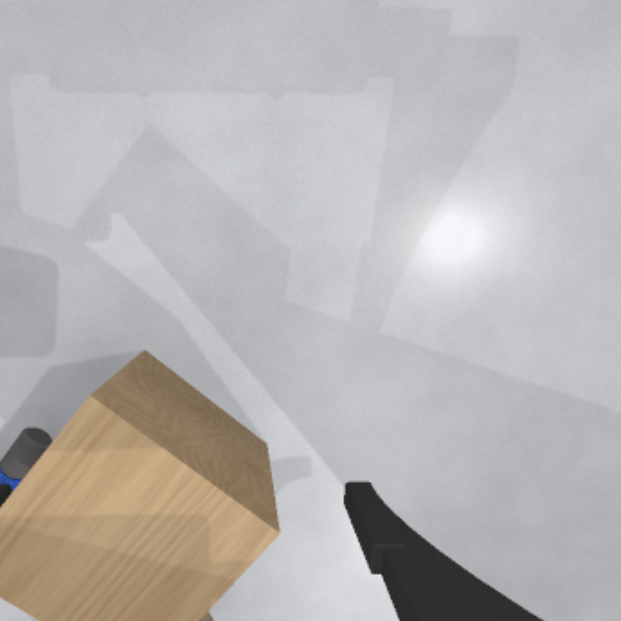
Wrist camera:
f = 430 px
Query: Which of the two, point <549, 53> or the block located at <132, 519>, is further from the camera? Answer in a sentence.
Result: Of the two, point <549, 53> and the block located at <132, 519>, the farther is point <549, 53>.
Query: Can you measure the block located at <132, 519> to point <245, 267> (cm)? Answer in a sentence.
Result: Taking depth into account, the block located at <132, 519> and point <245, 267> are 7.9 centimeters apart.
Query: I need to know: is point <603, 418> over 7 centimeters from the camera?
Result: Yep.
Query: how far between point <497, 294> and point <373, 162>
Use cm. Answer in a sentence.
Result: Measured in 3D, the distance from point <497, 294> to point <373, 162> is 5.8 centimeters.
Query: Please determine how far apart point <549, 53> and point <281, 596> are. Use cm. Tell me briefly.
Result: The distance from point <549, 53> to point <281, 596> is 19.7 centimeters.
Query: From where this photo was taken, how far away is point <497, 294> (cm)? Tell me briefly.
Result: Along the camera's viewing axis, point <497, 294> is 15.0 centimeters out.
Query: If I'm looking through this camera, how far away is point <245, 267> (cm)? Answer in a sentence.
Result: The distance from the camera to point <245, 267> comes out to 13.6 centimeters.
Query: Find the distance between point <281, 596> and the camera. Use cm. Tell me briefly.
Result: From the lens, point <281, 596> is about 14.8 centimeters away.
